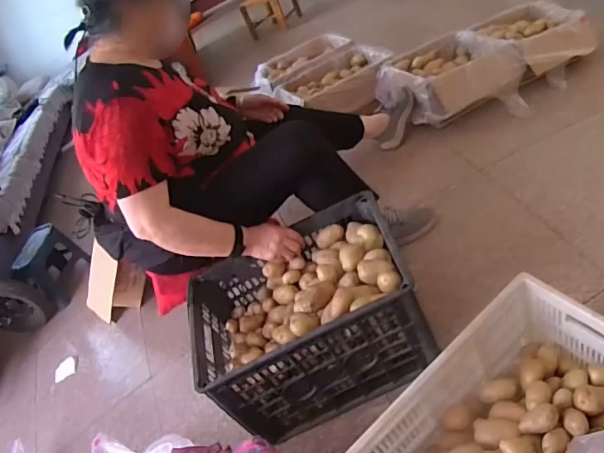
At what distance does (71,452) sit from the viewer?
140.6 cm

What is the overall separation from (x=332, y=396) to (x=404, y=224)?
57.0cm

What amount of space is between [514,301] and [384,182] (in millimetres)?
870

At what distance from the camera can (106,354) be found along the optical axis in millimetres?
1705

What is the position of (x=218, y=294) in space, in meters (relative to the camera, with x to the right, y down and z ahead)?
(-0.218, 0.164, 1.298)

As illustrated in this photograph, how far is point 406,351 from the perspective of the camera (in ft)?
3.470

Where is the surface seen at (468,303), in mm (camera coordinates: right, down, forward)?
(421, 194, 1234)

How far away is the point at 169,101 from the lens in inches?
41.62

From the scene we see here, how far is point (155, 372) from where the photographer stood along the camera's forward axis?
1.527 meters

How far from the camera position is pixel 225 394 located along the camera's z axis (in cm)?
100.8

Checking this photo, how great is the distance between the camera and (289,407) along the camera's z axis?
42.94 inches

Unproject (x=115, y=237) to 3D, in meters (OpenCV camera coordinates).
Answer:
(-0.461, 0.004, 1.196)

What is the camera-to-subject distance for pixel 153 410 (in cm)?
141.5

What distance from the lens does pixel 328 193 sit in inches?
49.20
